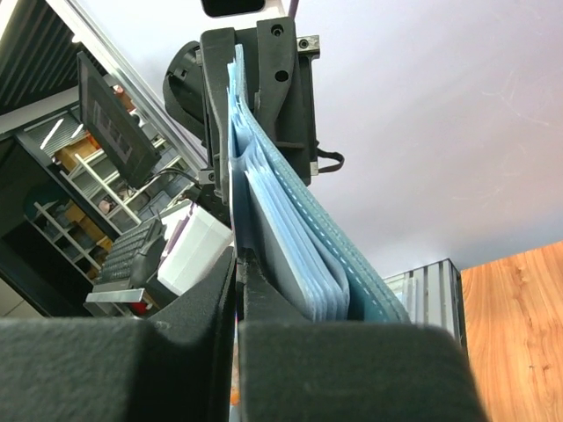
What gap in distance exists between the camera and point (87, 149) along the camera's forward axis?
4.152 m

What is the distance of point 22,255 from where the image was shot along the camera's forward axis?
12.602ft

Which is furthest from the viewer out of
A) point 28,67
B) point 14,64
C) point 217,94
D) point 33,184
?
point 33,184

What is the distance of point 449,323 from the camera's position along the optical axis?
2.009 ft

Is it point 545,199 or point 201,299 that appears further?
point 545,199

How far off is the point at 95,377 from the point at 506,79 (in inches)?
25.30

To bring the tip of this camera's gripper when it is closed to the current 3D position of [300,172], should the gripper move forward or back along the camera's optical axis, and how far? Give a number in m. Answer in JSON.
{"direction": "forward", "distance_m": 0.087}

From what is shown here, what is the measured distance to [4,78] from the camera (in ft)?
11.250

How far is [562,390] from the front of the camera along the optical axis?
0.442 m

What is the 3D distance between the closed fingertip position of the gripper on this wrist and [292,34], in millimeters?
142

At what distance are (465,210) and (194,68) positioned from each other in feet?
1.782

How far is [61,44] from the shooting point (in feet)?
12.378

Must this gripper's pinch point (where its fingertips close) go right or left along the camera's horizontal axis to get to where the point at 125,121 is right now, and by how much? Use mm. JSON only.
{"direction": "left", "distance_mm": 242}

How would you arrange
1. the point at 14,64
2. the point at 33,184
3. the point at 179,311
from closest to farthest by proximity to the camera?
the point at 179,311 → the point at 14,64 → the point at 33,184

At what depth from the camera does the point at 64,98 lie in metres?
4.377

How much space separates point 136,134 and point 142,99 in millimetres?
151

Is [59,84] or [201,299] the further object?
[59,84]

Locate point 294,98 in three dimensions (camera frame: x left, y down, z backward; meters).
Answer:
(-0.007, -0.068, -0.226)

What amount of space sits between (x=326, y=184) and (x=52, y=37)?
4.060m

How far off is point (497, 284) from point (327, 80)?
0.420 metres

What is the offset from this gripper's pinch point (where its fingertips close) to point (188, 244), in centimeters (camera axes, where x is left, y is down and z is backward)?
(9.2, 2.1, -28.5)

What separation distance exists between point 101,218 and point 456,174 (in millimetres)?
4338

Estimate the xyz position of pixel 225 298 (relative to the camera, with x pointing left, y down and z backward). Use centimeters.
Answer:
(1.4, 2.2, -9.4)

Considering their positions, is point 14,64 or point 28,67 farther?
point 28,67

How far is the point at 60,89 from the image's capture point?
14.466ft

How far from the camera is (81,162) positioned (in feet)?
13.179

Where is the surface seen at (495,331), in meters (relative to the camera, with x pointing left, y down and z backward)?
(-0.300, 0.170, -0.551)
